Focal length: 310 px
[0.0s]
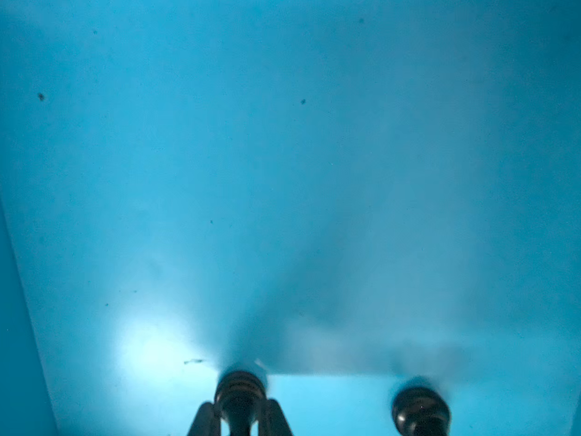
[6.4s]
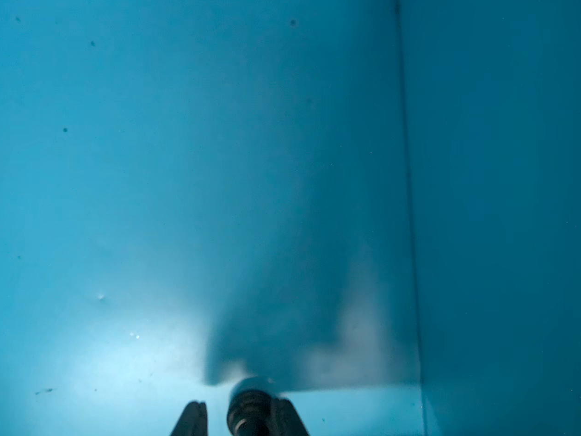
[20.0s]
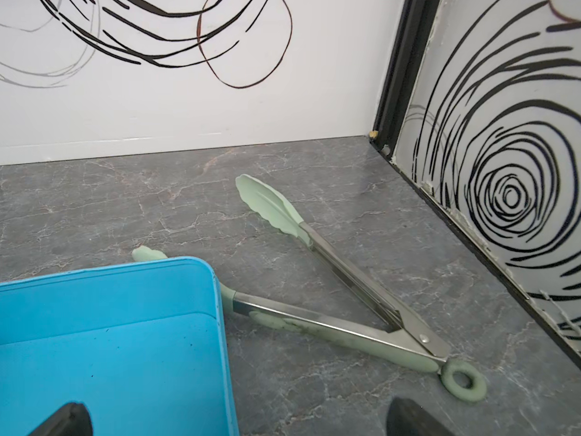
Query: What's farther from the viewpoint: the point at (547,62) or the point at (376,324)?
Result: The point at (547,62) is more distant.
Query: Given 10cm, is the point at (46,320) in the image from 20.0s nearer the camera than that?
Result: no
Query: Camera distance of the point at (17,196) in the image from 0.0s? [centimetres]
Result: 8.3cm from the camera.
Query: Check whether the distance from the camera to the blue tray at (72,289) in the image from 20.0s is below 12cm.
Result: no
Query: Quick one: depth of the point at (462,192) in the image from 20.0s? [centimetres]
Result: Roughly 40.3cm.
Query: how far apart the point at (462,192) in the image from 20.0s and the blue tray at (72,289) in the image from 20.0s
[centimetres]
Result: It comes to 40.8cm.
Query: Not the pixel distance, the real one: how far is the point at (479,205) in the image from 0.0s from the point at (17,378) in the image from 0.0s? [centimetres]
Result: About 14.9cm.
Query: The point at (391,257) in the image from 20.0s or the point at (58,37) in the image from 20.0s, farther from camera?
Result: My answer is the point at (58,37) in the image from 20.0s.
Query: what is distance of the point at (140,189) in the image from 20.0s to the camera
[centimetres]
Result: Roughly 34.3cm.
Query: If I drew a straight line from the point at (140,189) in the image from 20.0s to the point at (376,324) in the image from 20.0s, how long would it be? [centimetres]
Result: It's about 28.1cm.
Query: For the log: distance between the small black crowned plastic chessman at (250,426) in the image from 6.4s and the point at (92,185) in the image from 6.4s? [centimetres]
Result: My estimate is 8.1cm.
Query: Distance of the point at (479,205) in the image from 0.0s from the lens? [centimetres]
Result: About 10.0cm.
